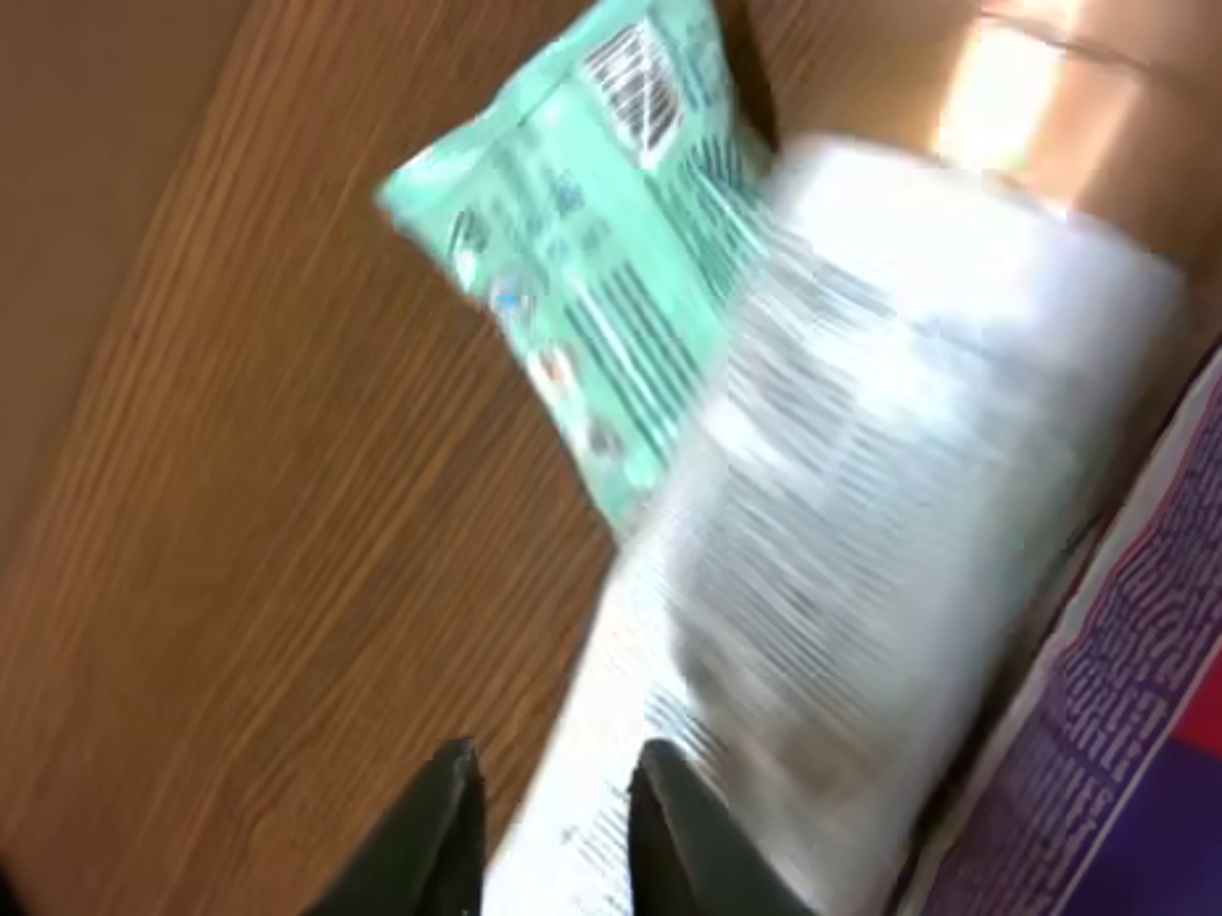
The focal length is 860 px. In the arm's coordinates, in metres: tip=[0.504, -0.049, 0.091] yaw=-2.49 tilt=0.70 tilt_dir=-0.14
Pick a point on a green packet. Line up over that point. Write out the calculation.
Green packet: at (574, 201)
Where the gripper would land: (792, 658)
Gap right in the image ~ -0.040 m
Gap up in the image ~ 0.099 m
Image right, in the arm's axes = (cos(yaw), sin(yaw)) = (cos(-2.49), sin(-2.49)) = (-0.795, -0.606)
Image up, in the arm's axes = (-sin(yaw), cos(yaw)) = (0.606, -0.795)
Move = gap right * image right + gap up * image up = -0.040 * (-0.795, -0.606) + 0.099 * (0.606, -0.795) = (0.092, -0.054) m
Goal = tip + move = (0.504, -0.049) + (0.092, -0.054) = (0.596, -0.103) m
Distance to move = sqrt(0.092**2 + (-0.054)**2) = 0.107 m
Lined up before moving (within 0.02 m)? 0.107 >= 0.02, so no
